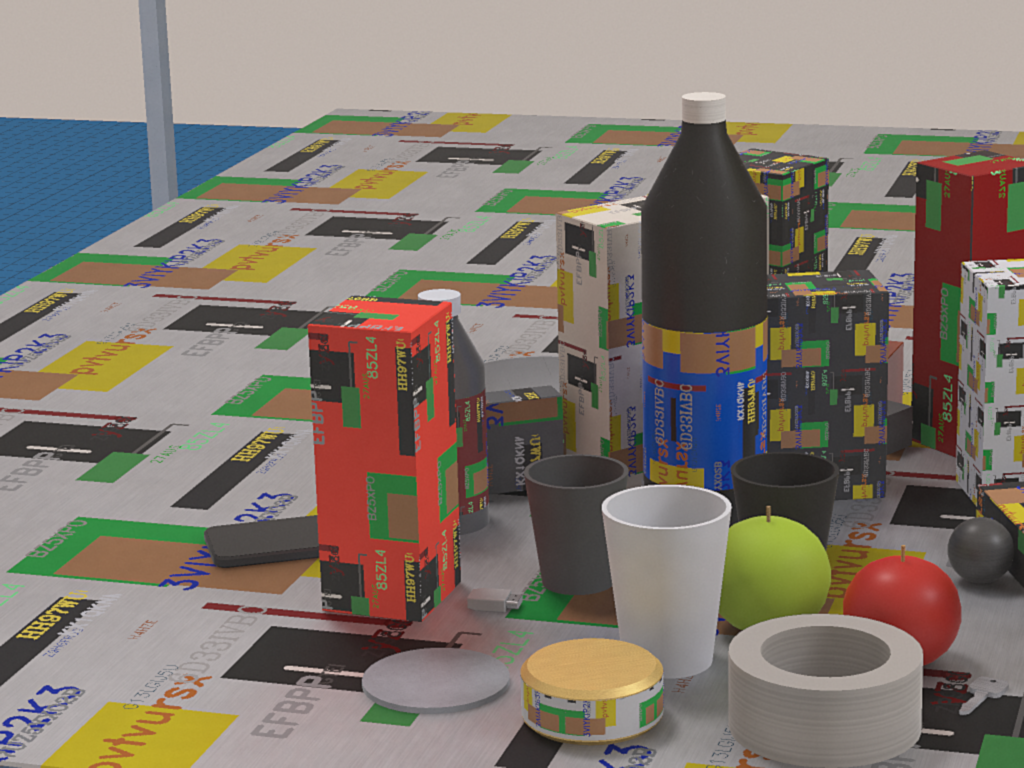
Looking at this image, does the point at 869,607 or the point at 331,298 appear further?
the point at 331,298

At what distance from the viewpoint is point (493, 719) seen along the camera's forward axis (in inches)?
60.76

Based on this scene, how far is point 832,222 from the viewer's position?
2.706m

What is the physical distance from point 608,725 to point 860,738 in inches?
5.75

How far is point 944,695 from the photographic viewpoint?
156.0 centimetres

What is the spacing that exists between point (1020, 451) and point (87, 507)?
0.687 meters

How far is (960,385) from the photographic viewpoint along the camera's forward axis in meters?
1.898

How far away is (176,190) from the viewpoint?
4.946 metres

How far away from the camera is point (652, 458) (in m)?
1.819

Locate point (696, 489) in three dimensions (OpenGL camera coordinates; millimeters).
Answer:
(116, -66, -1619)

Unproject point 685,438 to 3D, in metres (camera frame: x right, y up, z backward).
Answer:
(0.121, -0.038, -1.794)

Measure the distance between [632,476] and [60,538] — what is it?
42.3 cm

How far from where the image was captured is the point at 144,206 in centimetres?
590.9

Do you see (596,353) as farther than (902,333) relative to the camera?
No

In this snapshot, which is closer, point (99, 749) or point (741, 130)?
point (99, 749)

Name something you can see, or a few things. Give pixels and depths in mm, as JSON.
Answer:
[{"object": "cup", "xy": [668, 571], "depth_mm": 1564}, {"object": "plug", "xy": [493, 600], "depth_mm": 1701}]

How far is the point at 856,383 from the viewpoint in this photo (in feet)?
6.125

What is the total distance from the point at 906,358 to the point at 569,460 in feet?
1.852
